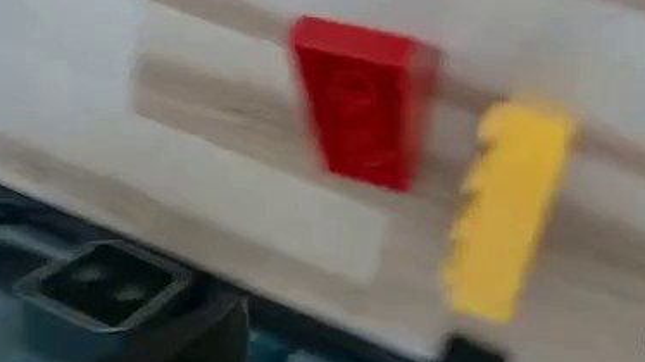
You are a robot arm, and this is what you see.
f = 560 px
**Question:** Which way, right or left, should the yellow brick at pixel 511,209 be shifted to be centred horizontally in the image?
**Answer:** Left.

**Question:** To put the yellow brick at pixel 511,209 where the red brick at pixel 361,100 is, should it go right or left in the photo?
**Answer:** Left.

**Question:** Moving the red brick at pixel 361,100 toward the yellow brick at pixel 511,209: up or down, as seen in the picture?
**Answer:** Down.

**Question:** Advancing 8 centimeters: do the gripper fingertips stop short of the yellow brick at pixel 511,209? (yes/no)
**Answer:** No.

